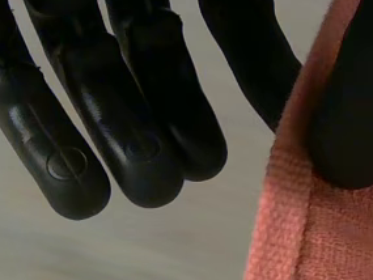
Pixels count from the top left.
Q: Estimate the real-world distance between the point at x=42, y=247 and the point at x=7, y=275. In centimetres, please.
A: 4.2
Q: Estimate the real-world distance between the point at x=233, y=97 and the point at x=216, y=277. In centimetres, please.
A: 18.5
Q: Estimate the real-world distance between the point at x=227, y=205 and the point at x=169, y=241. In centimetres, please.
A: 6.8
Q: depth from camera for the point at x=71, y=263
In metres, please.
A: 0.501
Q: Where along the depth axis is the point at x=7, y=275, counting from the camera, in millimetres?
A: 488
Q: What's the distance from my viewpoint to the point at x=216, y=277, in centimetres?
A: 51.8
